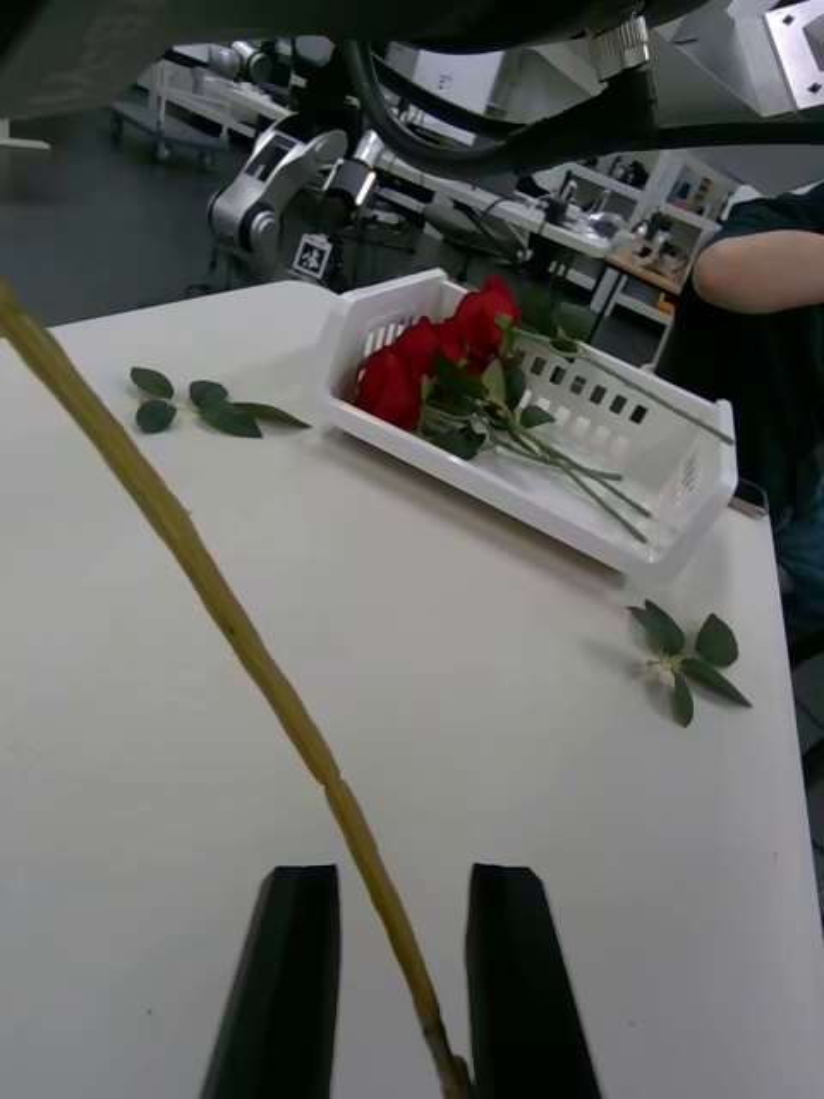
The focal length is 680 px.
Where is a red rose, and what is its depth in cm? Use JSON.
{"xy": [385, 383], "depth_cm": 60.4}
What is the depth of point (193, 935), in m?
0.266
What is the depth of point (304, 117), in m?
1.921
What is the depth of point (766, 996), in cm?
32.4
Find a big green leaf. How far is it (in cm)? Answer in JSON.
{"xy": [696, 670], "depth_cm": 50.9}
